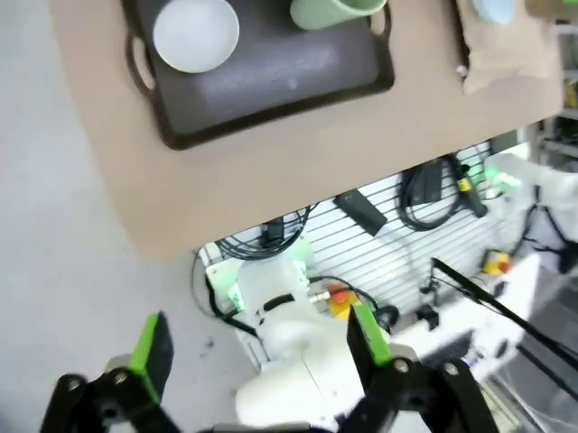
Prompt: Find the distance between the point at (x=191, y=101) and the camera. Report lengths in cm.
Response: 45.4 cm

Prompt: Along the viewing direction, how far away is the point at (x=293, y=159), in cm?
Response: 53.3 cm

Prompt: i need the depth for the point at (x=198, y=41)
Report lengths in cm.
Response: 38.9 cm

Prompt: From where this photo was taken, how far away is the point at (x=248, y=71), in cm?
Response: 46.1 cm

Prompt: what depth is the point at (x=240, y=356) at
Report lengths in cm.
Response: 178.5 cm

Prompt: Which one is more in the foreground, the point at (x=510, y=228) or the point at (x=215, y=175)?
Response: the point at (x=215, y=175)

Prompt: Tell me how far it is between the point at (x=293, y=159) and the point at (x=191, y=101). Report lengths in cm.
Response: 19.0 cm

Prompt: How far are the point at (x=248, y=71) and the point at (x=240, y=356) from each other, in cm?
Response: 167.2 cm

